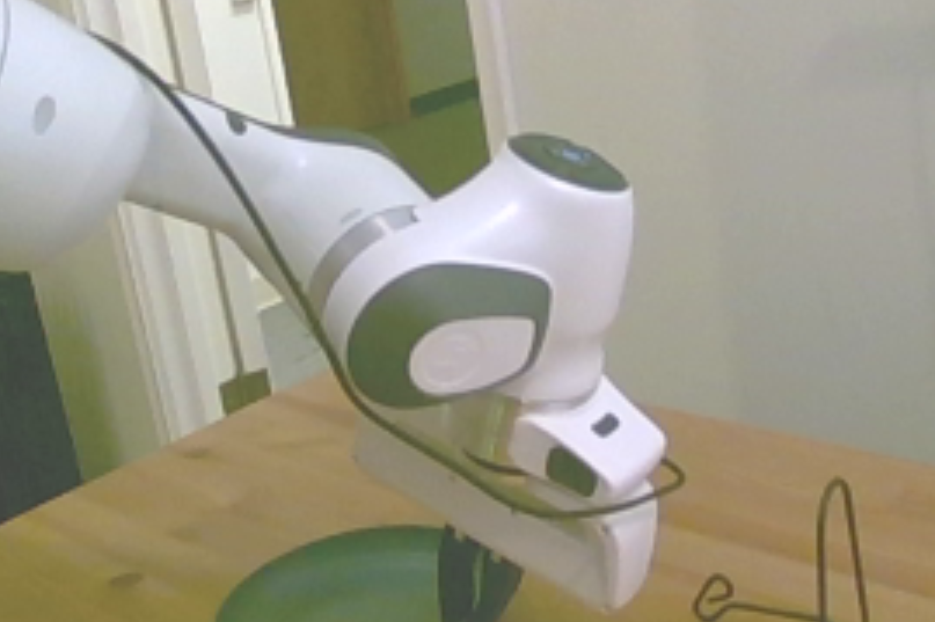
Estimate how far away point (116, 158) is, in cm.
52.8
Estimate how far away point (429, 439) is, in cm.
81.8
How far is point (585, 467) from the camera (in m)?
0.738
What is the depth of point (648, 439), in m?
0.773
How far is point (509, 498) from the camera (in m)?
0.794
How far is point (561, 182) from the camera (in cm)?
69.3
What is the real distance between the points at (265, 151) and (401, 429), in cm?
21.0
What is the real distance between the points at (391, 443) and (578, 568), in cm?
13.9
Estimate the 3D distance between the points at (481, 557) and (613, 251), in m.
0.232
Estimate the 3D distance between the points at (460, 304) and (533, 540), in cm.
20.2
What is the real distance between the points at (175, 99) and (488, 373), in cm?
20.2
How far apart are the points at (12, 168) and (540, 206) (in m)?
0.270
